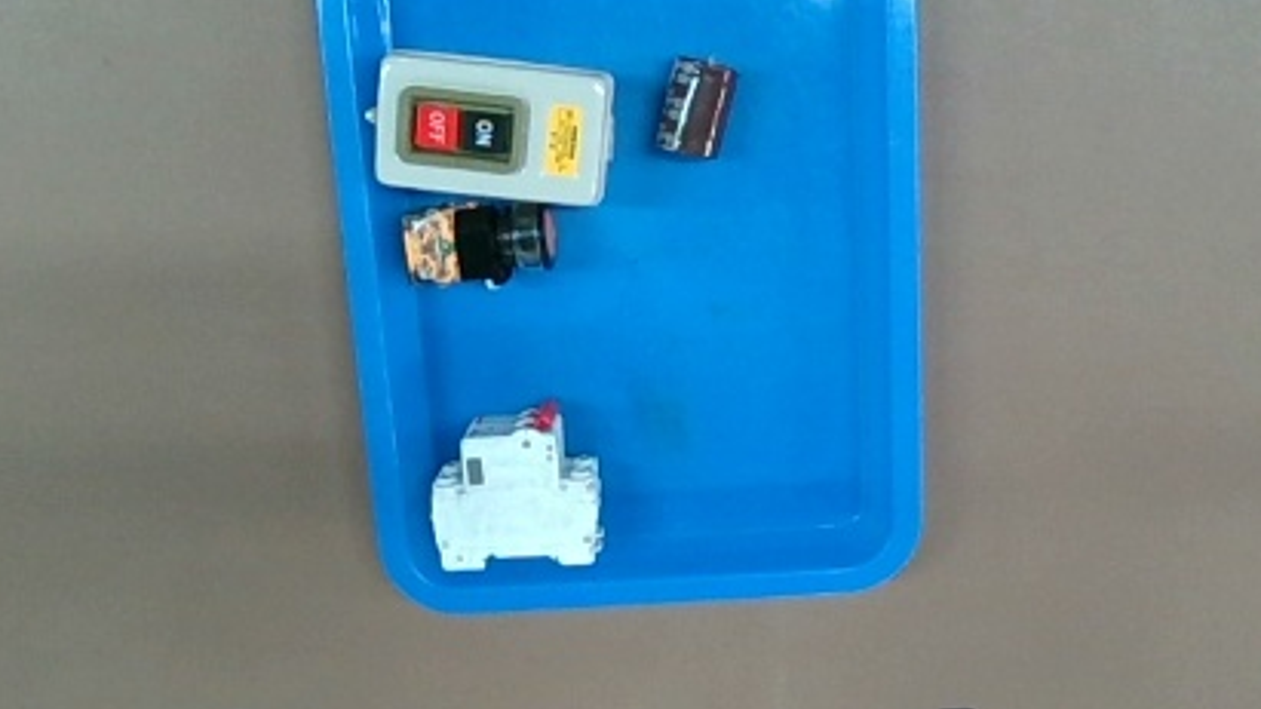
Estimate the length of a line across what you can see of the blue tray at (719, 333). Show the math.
True span ≈ 26.0 cm
Edge pixels: (347, 264), (917, 232)
Span in pixels = √((917 − 347)² + (264 − 232)²) = 571 px
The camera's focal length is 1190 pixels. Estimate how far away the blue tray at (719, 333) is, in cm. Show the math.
Depth = focal length × true span ÷ span in pixels = 1190 × 26.0 ÷ 571 = 54.2 cm
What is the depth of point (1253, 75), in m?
0.557
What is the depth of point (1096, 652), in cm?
62.4
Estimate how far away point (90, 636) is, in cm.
61.7
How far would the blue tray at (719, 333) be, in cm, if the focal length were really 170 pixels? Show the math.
Depth = focal length × true span ÷ span in pixels = 170 × 26.0 ÷ 571 = 7.7 cm
